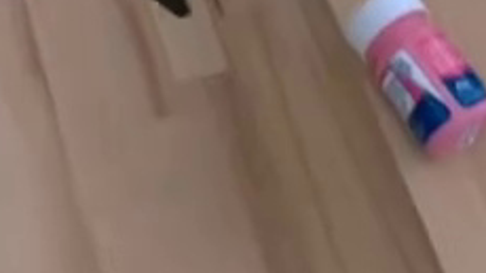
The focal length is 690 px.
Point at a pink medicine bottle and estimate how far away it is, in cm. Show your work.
Pixel: (434, 89)
Opposite edges: (384, 97), (453, 47)
Apparent span = sqrt((453 - 384)^2 + (97 - 47)^2) = 85 px
Actual span: about 3.7 cm
Depth = focal length * actual span / apparent span = 690 * 3.7 / 85 = 30.0 cm
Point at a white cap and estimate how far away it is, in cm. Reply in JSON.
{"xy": [391, 3], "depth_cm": 32.2}
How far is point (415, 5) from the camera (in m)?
0.322
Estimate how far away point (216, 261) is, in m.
0.471
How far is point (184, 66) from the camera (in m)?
0.524
